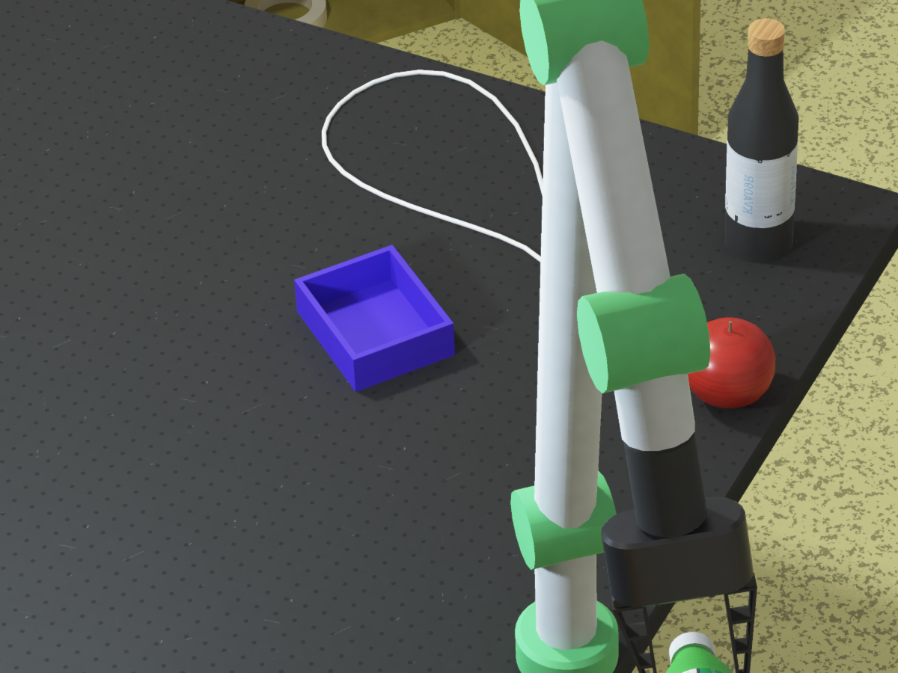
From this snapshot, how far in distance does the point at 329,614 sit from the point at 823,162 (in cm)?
188.3

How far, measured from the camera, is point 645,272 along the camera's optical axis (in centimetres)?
193.1

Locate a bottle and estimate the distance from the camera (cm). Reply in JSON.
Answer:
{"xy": [762, 153], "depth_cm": 272.1}

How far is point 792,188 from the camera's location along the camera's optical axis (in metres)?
2.766

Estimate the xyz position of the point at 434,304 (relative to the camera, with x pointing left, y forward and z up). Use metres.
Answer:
(0.012, 2.723, 0.027)

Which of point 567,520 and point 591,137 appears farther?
point 567,520

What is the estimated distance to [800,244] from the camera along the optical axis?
9.248 ft

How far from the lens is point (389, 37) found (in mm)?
4477

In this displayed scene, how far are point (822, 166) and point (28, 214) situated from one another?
161.0 cm

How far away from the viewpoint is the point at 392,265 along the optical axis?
2.784 metres

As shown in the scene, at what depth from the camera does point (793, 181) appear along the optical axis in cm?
276.2

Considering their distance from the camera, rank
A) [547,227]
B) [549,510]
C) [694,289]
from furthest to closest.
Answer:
[549,510], [547,227], [694,289]

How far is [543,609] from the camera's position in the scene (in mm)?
2411

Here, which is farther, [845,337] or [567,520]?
[845,337]

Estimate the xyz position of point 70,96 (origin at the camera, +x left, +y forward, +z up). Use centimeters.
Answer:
(35.5, 301.5, 22.6)

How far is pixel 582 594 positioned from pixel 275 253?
575 mm

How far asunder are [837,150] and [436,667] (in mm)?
1935

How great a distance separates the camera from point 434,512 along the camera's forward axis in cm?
259.1
